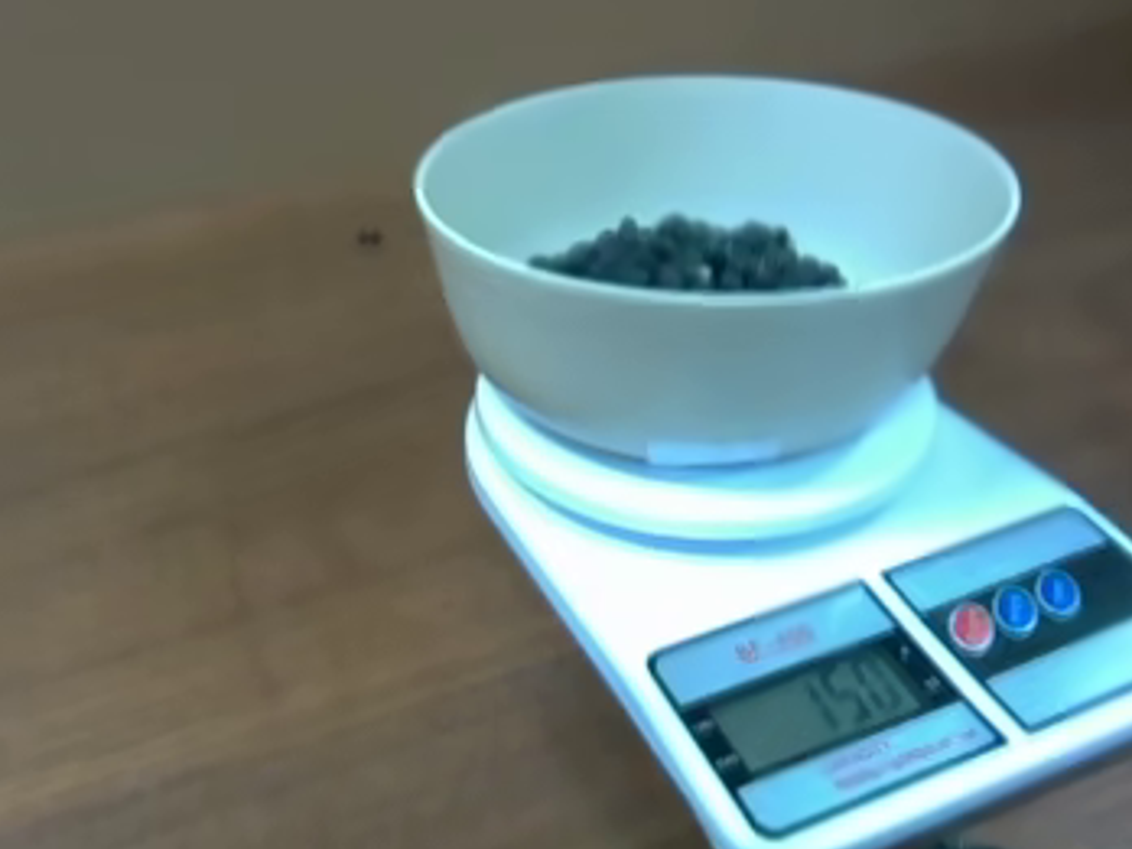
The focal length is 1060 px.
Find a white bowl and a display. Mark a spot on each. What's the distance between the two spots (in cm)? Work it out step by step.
White bowl: at (678, 378), depth ≈ 26.2 cm
Display: at (844, 694), depth ≈ 25.8 cm
Offset across the image ≈ 8.7 cm
Depth offset = 26.2 - 25.8 = 0.4 cm
Straight-line distance = √(offset across the image² + depth offset²) = √(8.7² + 0.4²) = 8.7 cm
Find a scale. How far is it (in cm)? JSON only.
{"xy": [879, 629], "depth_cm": 27.1}
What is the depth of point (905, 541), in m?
0.291
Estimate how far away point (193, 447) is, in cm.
39.5
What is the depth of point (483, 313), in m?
0.285
